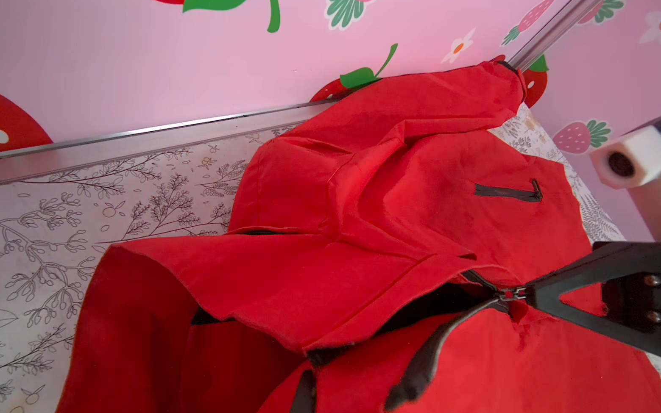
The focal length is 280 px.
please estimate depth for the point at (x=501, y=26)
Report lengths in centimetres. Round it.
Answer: Around 49 centimetres.
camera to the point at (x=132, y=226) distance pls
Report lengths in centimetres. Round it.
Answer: Around 24 centimetres.
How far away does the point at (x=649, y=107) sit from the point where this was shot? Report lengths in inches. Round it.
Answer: Around 21 inches.
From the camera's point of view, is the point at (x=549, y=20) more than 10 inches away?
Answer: Yes.
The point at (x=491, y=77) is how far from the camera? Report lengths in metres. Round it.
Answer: Around 0.53 metres.
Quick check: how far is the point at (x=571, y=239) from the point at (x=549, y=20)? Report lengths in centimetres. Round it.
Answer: Around 42 centimetres.
